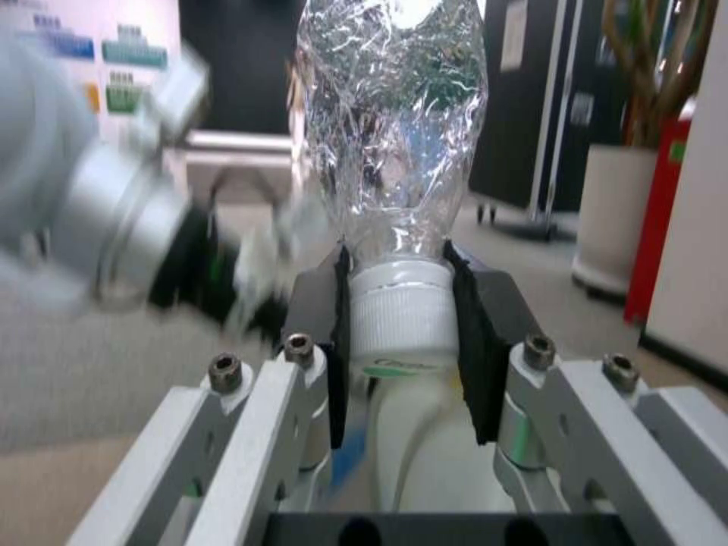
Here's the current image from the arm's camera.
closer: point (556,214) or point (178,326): Point (178,326)
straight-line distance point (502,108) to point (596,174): 1084 mm
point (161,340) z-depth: 1032 mm
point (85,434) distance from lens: 709 mm
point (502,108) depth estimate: 2468 mm
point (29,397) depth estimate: 797 mm
